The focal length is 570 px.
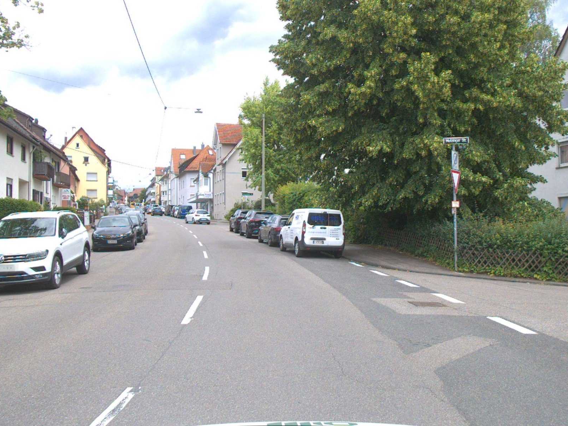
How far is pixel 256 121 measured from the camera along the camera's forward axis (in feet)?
191

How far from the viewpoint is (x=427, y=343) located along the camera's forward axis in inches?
281

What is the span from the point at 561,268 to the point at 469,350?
12.3 meters

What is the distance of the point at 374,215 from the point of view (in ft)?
85.3

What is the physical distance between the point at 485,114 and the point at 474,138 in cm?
139

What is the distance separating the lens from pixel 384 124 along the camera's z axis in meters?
23.8

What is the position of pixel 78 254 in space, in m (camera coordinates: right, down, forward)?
(-5.20, 0.99, 14.52)

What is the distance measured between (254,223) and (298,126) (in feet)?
32.0

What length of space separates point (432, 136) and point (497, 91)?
10.8 ft

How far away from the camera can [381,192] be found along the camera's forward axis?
68.7 ft

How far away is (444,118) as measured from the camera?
2296 cm

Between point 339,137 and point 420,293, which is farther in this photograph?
point 339,137

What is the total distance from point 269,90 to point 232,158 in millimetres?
17541

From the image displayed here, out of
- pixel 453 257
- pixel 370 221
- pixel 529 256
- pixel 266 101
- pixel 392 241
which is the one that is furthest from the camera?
pixel 266 101

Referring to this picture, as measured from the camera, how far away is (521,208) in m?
19.8

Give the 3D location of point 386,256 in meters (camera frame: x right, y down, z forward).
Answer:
(3.91, 1.58, 21.97)

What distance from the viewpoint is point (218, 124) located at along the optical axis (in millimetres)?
77846

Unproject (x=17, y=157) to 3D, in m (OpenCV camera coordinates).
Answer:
(-18.41, -3.63, 39.54)

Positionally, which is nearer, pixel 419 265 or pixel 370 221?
pixel 419 265

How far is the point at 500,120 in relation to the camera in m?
22.5

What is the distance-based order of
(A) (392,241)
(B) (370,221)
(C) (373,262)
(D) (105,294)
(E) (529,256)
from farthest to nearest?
(B) (370,221), (A) (392,241), (C) (373,262), (E) (529,256), (D) (105,294)

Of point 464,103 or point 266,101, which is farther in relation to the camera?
point 266,101

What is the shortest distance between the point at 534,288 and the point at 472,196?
7721 millimetres
